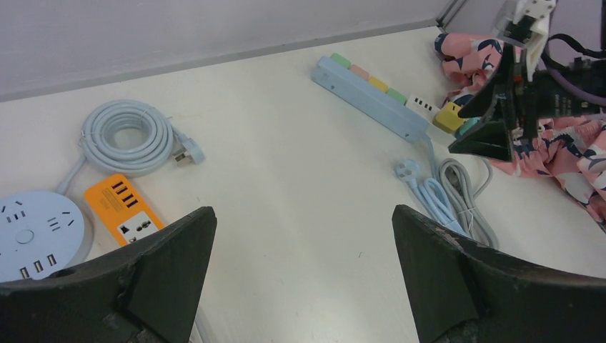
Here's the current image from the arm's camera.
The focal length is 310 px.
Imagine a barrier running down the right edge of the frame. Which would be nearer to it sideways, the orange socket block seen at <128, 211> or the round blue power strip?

The orange socket block

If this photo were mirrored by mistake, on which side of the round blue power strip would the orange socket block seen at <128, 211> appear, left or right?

Left

